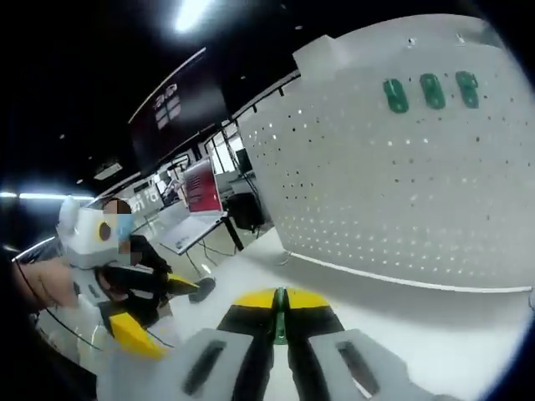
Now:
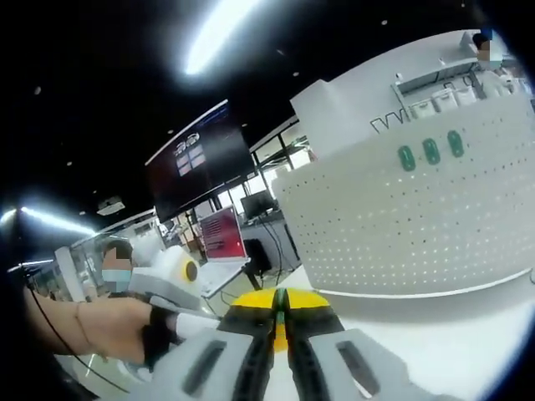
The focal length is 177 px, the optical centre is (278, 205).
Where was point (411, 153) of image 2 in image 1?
[402, 88]
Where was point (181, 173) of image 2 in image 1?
[160, 126]
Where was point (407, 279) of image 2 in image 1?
[389, 258]
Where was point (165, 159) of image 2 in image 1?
[145, 115]
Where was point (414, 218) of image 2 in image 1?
[403, 179]
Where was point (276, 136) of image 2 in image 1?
[276, 90]
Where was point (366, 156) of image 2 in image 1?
[340, 91]
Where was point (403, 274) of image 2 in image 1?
[384, 251]
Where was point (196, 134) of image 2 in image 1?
[174, 85]
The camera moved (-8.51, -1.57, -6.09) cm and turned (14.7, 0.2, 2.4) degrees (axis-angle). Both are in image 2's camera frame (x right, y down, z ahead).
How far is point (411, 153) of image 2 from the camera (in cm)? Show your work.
Match in image 1: (402, 88)
Lens distortion: too large to triangulate
Estimated depth ≈ 23.0 cm
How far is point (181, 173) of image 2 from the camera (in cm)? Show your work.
Match in image 1: (160, 126)
Lens distortion: too large to triangulate
Estimated depth ≈ 70.4 cm
